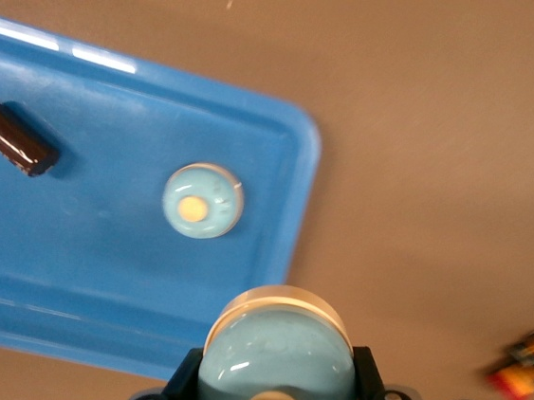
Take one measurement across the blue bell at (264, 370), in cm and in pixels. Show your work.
Actual span ≈ 5.5 cm
Opposite edges: (199, 370), (354, 370)
Span in the image = 354 - 199 = 155 px
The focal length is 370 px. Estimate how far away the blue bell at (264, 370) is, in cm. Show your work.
Distance from the camera = focal length * actual span / span in the image = 370 * 5.5 / 155 = 13.1 cm
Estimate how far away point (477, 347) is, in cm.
37.8
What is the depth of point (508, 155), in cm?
32.9
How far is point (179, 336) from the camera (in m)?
0.359
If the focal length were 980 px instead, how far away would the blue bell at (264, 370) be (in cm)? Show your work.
Distance from the camera = focal length * actual span / span in the image = 980 * 5.5 / 155 = 34.8 cm
